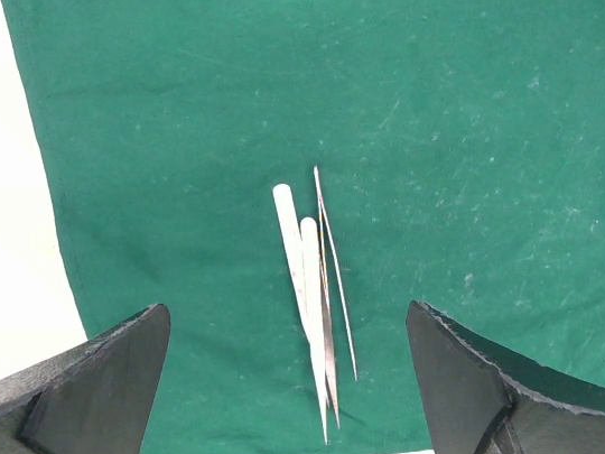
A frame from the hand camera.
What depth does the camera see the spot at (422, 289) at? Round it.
~26 centimetres

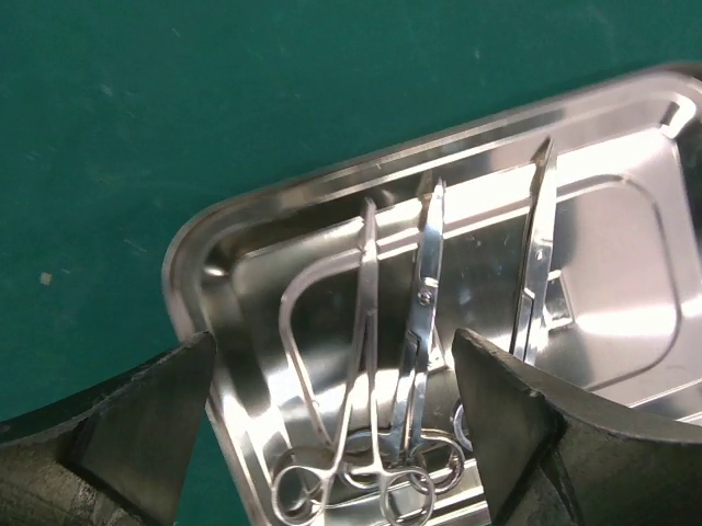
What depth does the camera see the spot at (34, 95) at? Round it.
~17 centimetres

